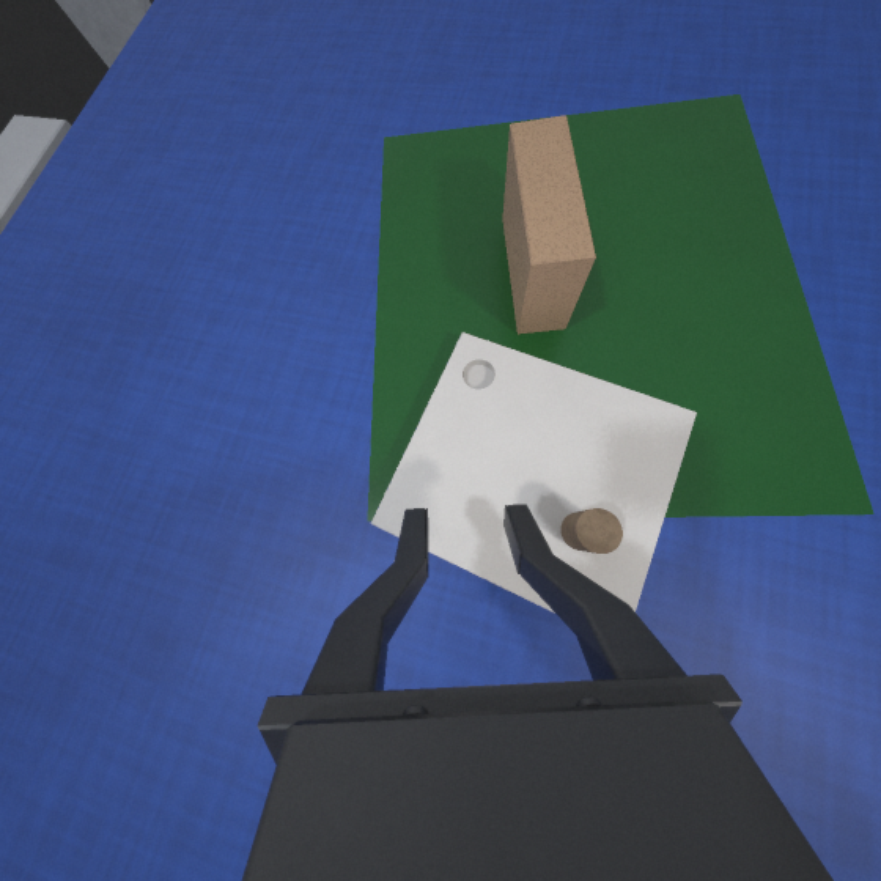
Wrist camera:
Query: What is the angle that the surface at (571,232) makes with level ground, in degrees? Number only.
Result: 0
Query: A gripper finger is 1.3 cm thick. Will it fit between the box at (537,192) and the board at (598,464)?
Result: Yes.
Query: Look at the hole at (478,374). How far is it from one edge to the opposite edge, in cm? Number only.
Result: 1.9
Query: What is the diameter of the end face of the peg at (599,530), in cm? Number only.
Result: 1.9
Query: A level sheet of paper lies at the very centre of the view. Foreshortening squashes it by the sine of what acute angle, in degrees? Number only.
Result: 74
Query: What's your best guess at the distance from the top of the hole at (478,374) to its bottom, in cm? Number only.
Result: 0.7
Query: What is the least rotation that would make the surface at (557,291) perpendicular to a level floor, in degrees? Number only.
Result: 0
